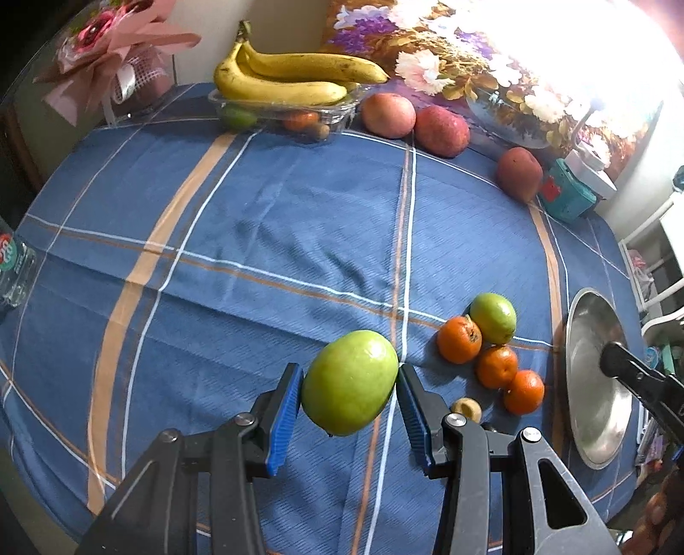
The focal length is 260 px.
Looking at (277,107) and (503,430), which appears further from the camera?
(277,107)

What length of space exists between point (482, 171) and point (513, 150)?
62 millimetres

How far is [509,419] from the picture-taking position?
184 mm

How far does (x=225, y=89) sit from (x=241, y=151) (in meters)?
0.09

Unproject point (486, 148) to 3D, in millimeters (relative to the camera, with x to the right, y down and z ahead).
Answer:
(229, -247, 330)

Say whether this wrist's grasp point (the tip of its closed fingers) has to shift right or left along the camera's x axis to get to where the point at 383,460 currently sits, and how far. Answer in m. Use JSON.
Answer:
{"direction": "right", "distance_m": 0.027}

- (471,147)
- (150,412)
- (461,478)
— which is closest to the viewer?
(461,478)

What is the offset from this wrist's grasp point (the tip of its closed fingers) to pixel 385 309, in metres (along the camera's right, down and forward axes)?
(0.031, -0.027, 0.073)

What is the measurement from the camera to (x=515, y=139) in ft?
0.98

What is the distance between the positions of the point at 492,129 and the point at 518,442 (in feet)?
1.41

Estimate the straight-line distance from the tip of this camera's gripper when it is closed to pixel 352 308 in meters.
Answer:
0.07

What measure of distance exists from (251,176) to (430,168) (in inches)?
8.27

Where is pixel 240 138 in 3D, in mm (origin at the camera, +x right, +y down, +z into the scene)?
(-129, -198, 257)

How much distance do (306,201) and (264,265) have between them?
7.7 cm

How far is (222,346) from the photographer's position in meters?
0.17

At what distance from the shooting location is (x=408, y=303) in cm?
20.8

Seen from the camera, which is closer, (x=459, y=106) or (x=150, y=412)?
(x=150, y=412)

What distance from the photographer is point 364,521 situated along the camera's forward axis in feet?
0.45

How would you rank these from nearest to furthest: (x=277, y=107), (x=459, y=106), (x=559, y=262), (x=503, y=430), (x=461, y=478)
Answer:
(x=461, y=478) → (x=503, y=430) → (x=277, y=107) → (x=559, y=262) → (x=459, y=106)

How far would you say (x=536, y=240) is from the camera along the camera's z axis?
0.27m

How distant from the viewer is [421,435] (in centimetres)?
7.5

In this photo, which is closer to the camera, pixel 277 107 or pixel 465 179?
pixel 277 107

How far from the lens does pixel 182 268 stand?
0.19 metres

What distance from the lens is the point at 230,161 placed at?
24.0 centimetres

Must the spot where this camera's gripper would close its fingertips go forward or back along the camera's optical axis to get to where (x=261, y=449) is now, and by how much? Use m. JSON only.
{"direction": "back", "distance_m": 0.061}

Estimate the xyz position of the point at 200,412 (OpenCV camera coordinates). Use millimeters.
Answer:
(-101, 78, 150)

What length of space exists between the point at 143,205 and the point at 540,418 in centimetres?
46.0
